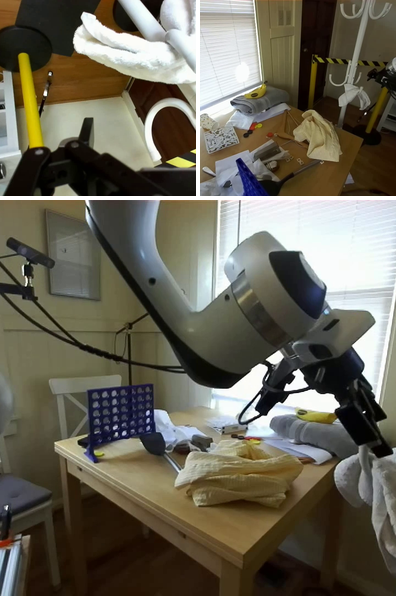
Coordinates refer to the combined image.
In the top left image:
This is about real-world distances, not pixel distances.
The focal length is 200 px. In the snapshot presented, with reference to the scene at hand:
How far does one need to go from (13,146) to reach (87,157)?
1174 millimetres

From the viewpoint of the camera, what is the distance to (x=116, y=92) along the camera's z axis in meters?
2.148

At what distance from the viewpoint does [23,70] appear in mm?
1289

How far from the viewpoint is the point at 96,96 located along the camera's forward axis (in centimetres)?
210.2

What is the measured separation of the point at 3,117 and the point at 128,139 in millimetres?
1075

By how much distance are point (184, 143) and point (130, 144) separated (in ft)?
1.692

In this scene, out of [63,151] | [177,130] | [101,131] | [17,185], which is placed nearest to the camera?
[17,185]

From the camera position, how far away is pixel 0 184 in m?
1.201

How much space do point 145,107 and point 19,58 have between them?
1.155m

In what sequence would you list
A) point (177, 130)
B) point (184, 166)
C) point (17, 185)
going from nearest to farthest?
1. point (17, 185)
2. point (184, 166)
3. point (177, 130)

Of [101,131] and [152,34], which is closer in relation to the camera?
[152,34]

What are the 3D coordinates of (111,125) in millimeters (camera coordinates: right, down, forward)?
(133, 266, 1934)

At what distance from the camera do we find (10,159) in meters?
1.132

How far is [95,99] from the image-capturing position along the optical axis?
214.0 centimetres

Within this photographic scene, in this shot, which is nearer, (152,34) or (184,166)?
(152,34)

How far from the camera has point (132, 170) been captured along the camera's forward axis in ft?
0.283

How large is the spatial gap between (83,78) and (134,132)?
28.17 inches

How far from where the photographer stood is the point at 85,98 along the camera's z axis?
209.4cm

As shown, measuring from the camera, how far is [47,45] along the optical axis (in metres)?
1.433

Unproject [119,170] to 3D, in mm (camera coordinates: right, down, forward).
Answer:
(9, 31, 85)

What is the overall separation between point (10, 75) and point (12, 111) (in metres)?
0.340

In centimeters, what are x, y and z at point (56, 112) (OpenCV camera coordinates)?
(-41.6, 14.6, 203.4)
